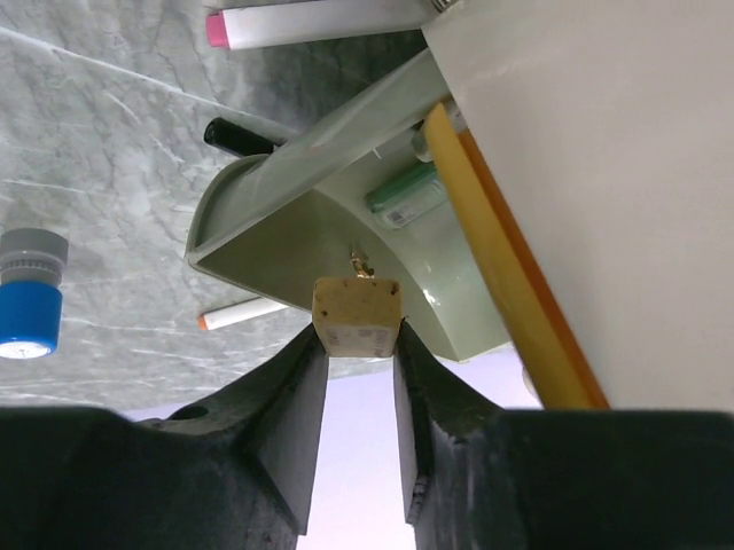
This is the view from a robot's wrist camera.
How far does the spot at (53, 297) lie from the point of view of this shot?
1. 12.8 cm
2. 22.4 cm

2

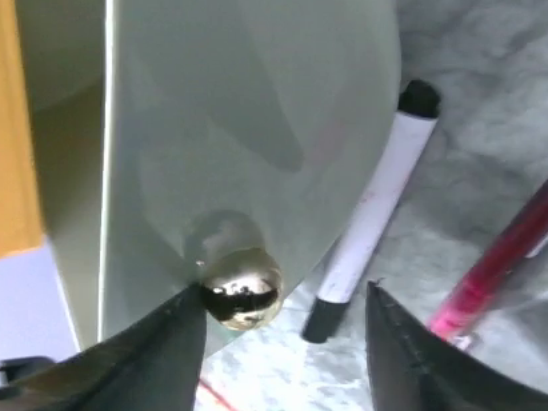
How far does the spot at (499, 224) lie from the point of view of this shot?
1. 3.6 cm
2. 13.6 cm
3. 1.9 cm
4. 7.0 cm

2

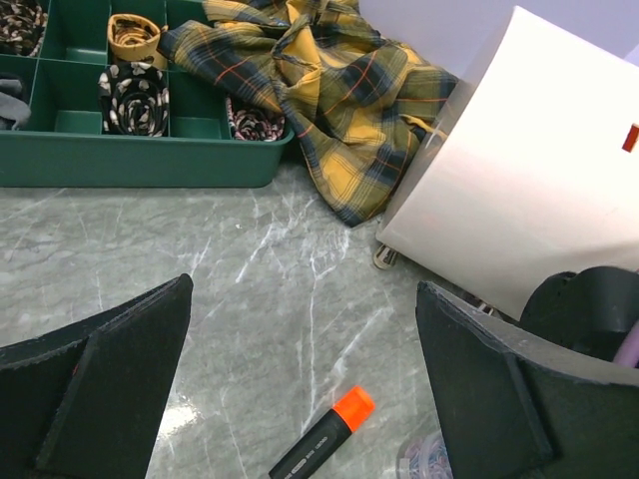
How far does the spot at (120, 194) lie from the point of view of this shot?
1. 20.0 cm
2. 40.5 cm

2

